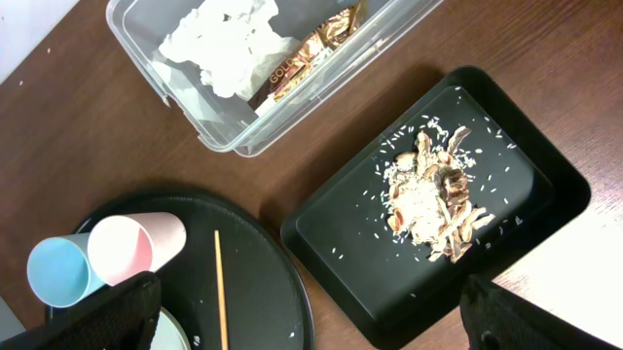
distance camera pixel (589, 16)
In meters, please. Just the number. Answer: 0.33
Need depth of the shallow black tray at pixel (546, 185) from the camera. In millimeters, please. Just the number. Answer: 339
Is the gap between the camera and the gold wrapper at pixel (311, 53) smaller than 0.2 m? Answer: nope
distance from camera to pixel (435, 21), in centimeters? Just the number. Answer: 35
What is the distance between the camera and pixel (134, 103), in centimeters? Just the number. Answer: 41
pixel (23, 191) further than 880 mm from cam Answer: nope
